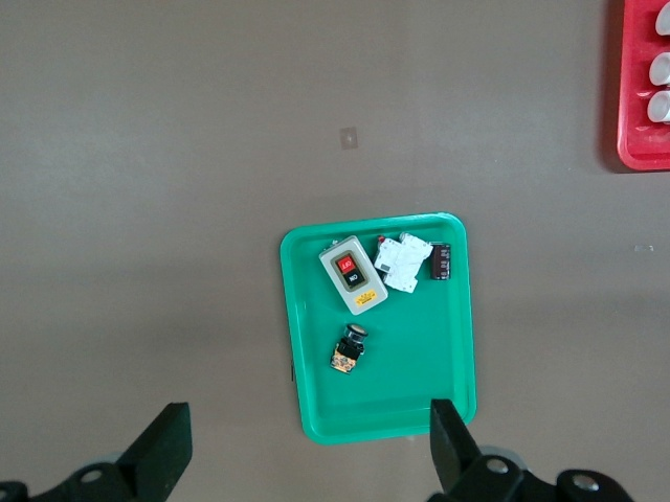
What does the green tray at (417, 360) measure across in inches?

10.3

How far is the green tray at (417, 360) from me, looking through this camera in inches?

24.5

